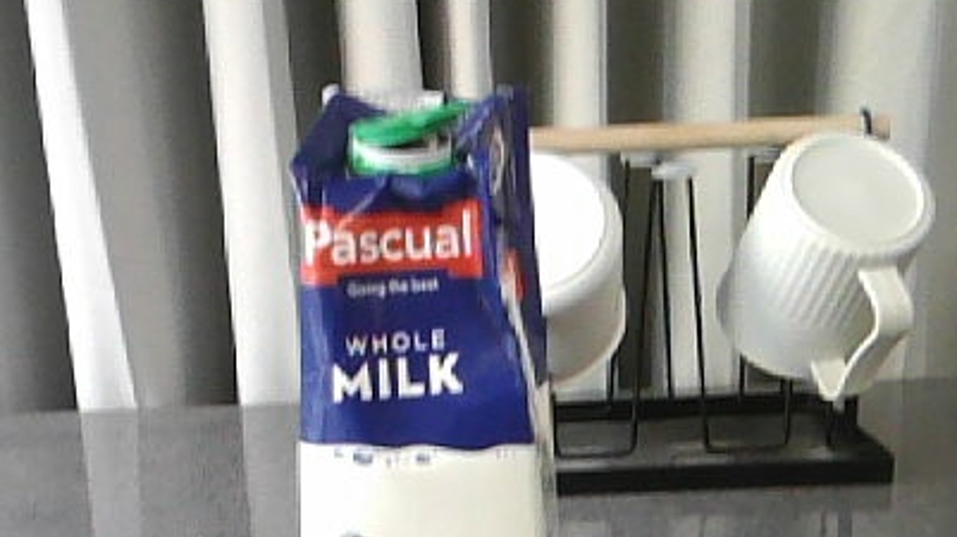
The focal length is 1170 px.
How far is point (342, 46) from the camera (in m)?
0.717
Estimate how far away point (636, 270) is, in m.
0.731
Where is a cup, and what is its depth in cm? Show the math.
Pixel: (817, 309)
Edge pixels: (784, 375), (888, 147)
Span in the image = sqrt((888 - 784)^2 + (375 - 147)^2) = 251 px
Actual span ≈ 11.8 cm
Depth = focal length * actual span / span in the image = 1170 * 11.8 / 251 = 55.0 cm
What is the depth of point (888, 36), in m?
0.720
